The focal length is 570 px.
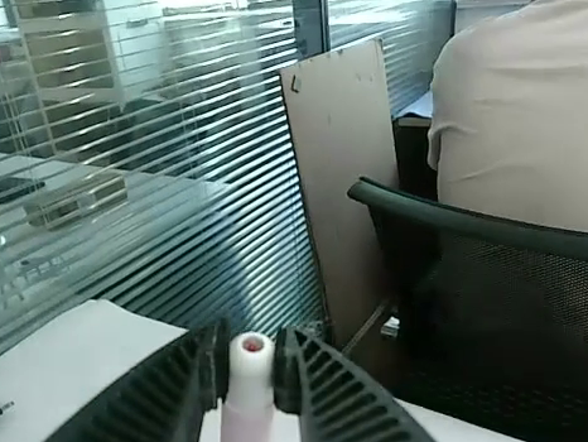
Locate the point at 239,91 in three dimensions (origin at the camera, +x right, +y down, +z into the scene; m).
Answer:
(-0.112, -0.264, 1.171)

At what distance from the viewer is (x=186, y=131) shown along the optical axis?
3.457 feet

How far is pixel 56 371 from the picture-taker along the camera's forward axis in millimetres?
703

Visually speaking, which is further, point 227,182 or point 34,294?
point 227,182

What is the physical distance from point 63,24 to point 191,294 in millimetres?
529

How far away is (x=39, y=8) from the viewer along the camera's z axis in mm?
792

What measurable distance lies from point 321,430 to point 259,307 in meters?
1.226

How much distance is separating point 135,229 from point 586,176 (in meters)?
0.687

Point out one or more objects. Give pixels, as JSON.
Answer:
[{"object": "glass partition", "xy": [174, 131]}, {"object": "brown board", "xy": [343, 183]}, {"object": "black mesh-backed chair", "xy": [514, 322]}]

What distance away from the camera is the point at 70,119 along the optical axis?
849 mm

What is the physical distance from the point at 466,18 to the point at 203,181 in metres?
1.550

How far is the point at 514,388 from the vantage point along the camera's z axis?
0.773 m

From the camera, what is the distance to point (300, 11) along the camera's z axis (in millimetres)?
1333

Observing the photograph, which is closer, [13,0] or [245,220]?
[13,0]

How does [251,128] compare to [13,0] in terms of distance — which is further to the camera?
[251,128]

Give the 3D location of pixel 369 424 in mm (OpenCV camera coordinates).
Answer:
(13, 35, 97)

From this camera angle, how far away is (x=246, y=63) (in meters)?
1.183

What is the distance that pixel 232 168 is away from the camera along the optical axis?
1176 mm
